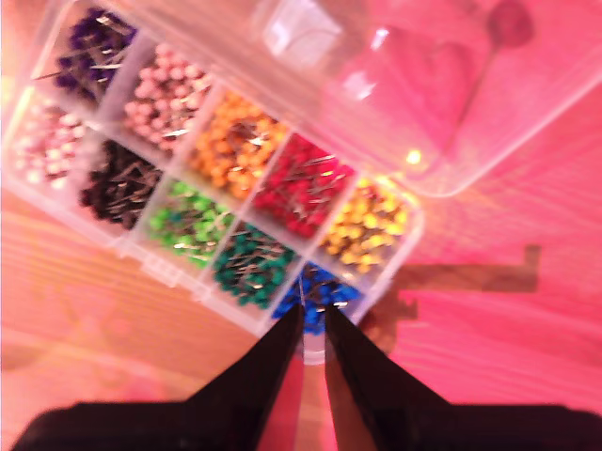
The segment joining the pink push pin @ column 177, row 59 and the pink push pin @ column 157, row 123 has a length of 0.021 m.
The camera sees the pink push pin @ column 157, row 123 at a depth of 0.136 m.
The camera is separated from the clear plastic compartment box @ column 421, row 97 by 0.137 m.
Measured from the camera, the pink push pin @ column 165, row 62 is 0.130 m away.
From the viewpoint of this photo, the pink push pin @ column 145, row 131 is 0.137 m away.
